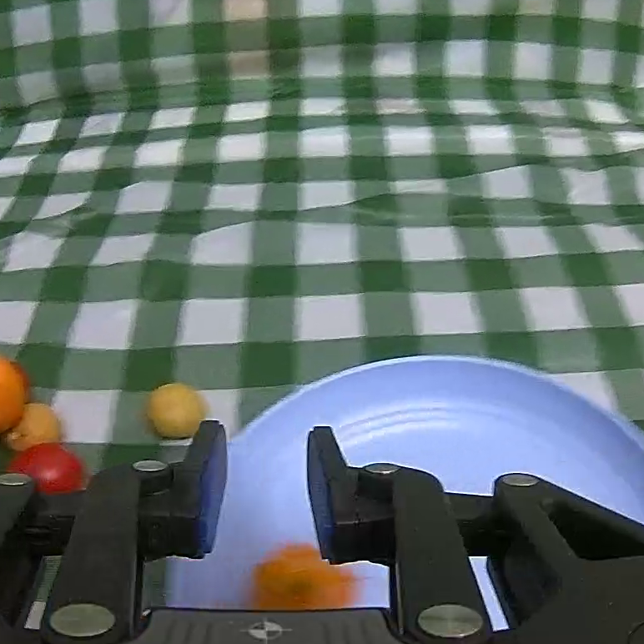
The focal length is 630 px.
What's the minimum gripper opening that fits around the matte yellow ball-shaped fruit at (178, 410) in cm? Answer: Approx. 2.8 cm
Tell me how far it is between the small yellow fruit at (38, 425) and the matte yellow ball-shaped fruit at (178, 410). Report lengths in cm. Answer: Approx. 6.6 cm
